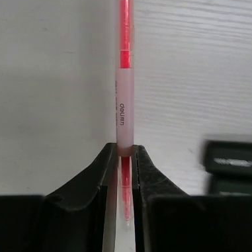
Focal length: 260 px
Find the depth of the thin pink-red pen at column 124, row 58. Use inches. Around 5.2 in.
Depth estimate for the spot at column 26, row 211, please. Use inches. Estimated at 1.3 in.
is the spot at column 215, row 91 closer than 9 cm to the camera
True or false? false
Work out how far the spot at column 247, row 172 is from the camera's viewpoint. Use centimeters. That's 18.6 cm.
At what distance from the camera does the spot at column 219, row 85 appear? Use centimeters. Roughly 18.2 cm from the viewpoint.
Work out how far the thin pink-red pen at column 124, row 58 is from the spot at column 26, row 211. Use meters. Best guess: 0.110 m.
